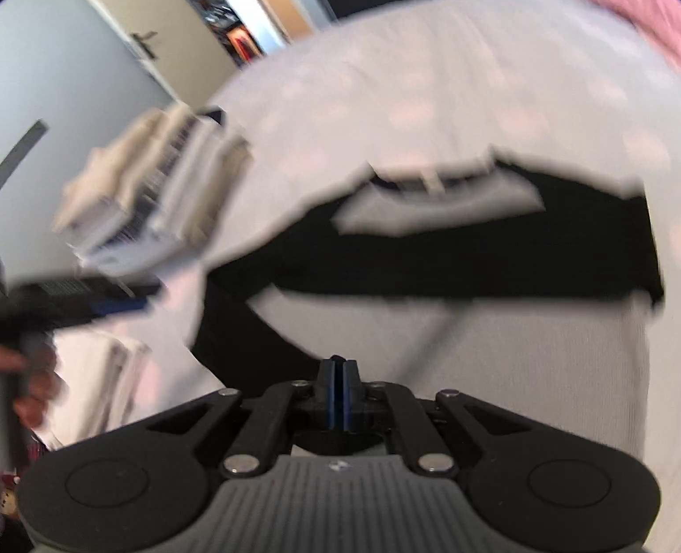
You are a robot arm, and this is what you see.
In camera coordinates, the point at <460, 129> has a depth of 396 mm.
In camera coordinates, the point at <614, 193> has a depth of 236 mm.
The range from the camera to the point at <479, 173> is 330 mm.
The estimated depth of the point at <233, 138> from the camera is 600 mm.
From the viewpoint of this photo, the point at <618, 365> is 175 mm away.
